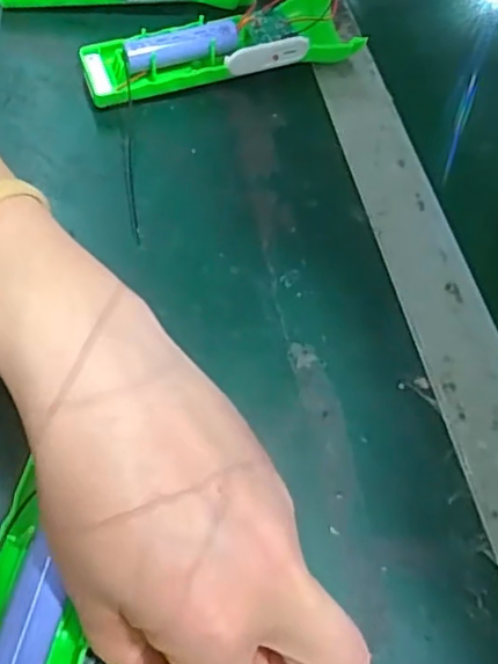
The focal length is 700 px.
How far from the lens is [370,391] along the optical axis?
33.4cm

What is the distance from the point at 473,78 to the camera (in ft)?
1.884

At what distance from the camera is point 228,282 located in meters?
0.345

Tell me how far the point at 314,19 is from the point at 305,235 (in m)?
0.148

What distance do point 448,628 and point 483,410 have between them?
0.089 metres

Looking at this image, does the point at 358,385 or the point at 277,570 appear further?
the point at 358,385

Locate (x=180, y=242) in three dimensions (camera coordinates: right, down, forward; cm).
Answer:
(-3.5, -4.7, 34.9)

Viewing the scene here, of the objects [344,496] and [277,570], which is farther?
[344,496]

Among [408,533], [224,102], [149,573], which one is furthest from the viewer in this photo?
[224,102]

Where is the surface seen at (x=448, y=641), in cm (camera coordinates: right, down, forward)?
(6.7, 10.5, 29.3)

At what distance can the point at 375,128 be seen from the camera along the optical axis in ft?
1.355

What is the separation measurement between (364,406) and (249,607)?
0.144m

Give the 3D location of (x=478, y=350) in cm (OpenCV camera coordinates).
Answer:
(10.2, 0.4, 35.1)

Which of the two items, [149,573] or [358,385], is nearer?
[149,573]

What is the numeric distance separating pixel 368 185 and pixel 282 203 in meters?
0.050

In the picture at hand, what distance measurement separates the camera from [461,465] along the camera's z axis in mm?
325

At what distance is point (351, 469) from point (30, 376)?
0.162 meters

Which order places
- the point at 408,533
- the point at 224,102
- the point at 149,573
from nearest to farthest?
the point at 149,573 < the point at 408,533 < the point at 224,102

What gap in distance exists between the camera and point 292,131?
0.401 metres

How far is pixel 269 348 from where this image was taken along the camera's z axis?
33.2cm

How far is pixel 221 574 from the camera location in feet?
0.643

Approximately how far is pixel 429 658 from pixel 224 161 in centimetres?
23.7

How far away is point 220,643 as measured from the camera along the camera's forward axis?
0.197 m
